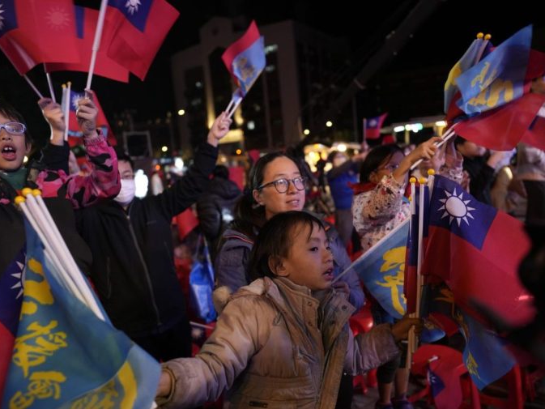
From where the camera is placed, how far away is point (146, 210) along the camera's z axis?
3.30 meters

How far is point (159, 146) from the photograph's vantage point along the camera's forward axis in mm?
58423

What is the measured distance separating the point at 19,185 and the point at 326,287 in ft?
6.12

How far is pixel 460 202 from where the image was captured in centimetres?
227

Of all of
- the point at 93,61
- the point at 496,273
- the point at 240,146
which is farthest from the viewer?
the point at 240,146

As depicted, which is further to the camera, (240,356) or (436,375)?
(436,375)

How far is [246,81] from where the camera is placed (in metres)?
3.85

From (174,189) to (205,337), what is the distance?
5.66 ft

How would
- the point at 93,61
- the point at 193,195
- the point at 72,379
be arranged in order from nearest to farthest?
the point at 72,379 < the point at 93,61 < the point at 193,195

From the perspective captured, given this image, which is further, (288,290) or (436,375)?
(436,375)

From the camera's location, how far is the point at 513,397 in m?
2.94

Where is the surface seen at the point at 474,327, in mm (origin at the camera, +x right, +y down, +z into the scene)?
(968, 588, 2014)

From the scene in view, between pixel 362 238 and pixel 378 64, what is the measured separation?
44.2 ft

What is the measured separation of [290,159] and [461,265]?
1.30m

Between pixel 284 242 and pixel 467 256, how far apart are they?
94 cm

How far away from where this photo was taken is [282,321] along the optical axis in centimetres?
193

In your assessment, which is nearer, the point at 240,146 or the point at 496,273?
the point at 496,273

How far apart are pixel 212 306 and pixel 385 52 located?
12768mm

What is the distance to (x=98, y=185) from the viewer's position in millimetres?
2692

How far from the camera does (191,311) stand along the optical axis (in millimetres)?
4623

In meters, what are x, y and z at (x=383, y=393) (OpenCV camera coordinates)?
(0.86, 1.46, 3.29)

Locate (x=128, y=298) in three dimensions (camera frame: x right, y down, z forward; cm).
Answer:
(-103, 67, 310)

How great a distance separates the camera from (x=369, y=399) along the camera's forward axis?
3772 mm
